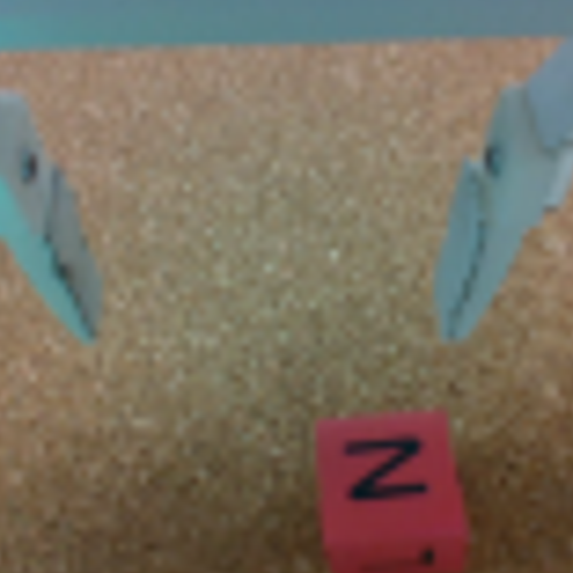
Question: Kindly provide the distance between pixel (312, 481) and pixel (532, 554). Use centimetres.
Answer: 6.5 cm.

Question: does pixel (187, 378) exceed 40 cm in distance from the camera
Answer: No.

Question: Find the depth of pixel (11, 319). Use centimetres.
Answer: 29.0 cm.

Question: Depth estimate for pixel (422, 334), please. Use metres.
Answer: 0.262 m.

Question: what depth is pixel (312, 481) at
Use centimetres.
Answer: 23.4 cm.

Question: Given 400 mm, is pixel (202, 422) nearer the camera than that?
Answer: Yes.

